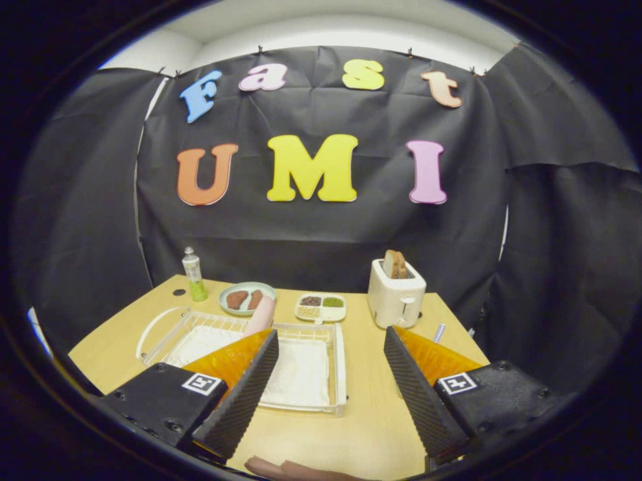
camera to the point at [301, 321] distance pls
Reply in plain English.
It's 58.1 centimeters away.
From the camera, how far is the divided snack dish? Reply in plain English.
Maybe 65.1 centimeters.
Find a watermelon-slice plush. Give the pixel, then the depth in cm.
I can't spot any watermelon-slice plush.
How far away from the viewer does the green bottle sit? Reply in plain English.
Maybe 62.2 centimeters.
